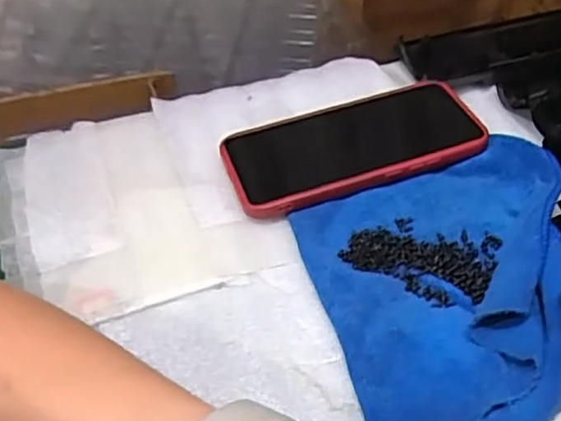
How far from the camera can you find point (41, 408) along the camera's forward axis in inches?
9.96

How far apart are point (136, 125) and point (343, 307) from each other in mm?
217

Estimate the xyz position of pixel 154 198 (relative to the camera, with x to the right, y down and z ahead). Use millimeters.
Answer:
(-76, -6, 421)

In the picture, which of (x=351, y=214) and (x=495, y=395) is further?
(x=351, y=214)

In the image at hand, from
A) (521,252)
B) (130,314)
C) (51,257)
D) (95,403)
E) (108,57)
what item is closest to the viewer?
(95,403)

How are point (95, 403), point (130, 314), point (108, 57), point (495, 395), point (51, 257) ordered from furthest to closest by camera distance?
point (108, 57)
point (51, 257)
point (130, 314)
point (495, 395)
point (95, 403)

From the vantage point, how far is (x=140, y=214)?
1.354 feet

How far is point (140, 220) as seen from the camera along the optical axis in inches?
16.10

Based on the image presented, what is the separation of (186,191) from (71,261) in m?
0.08

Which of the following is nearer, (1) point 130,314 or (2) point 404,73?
(1) point 130,314

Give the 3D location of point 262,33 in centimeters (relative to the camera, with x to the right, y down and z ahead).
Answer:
(-3.0, -36.4, 140.6)

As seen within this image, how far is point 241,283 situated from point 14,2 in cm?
139.4

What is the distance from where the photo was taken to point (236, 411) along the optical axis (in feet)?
0.75

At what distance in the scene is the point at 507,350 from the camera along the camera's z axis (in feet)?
1.01

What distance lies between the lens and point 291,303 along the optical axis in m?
0.35

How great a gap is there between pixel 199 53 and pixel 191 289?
1.01m

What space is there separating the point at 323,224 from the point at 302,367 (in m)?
0.10

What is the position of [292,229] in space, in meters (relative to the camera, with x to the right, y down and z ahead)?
(0.008, 0.012, 0.387)

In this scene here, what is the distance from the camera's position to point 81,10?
1506mm

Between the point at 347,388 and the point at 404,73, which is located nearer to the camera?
the point at 347,388

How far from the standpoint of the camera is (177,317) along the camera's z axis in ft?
1.17

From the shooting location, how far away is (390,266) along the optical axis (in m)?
0.36
